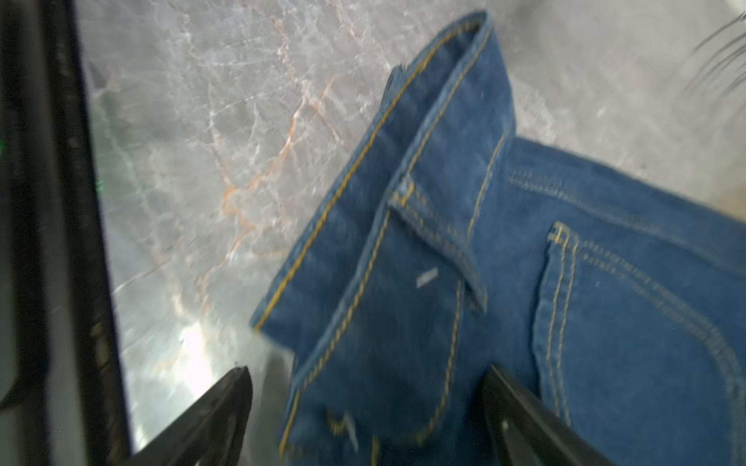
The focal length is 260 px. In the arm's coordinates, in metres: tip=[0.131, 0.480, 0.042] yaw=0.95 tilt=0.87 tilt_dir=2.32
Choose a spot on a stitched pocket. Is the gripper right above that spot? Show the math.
Stitched pocket: pixel (641, 374)
Where the gripper would land: (353, 373)
Error right in the image ≈ 0.148 m
Error up in the image ≈ 0.000 m
Image right, in the arm's axes = (cos(yaw), sin(yaw)) = (cos(0.95), sin(0.95)) = (0.582, 0.813)
Image up, in the arm's axes = (-sin(yaw), cos(yaw)) = (-0.813, 0.582)
Move = error right × image right + error up × image up = 0.148 × (0.582, 0.813) + 0.000 × (-0.813, 0.582) = (0.086, 0.120) m
Target = tip + move = (0.131, 0.480) + (0.086, 0.120) = (0.217, 0.600) m
Length of the move = √(0.086² + 0.120²) = 0.148 m
Lined up (within 0.02 m)? 0.148 ≥ 0.02, so no
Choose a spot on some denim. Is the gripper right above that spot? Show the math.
Denim: pixel (620, 284)
Where the gripper would land: (353, 373)
Error right in the image ≈ 0.152 m
Error up in the image ≈ 0.044 m
Image right, in the arm's axes = (cos(yaw), sin(yaw)) = (cos(0.95), sin(0.95)) = (0.582, 0.813)
Image up, in the arm's axes = (-sin(yaw), cos(yaw)) = (-0.813, 0.582)
Move = error right × image right + error up × image up = 0.152 × (0.582, 0.813) + 0.044 × (-0.813, 0.582) = (0.053, 0.149) m
Target = tip + move = (0.131, 0.480) + (0.053, 0.149) = (0.184, 0.629) m
Length of the move = √(0.053² + 0.149²) = 0.158 m
Lined up (within 0.02 m)? 0.158 ≥ 0.02, so no
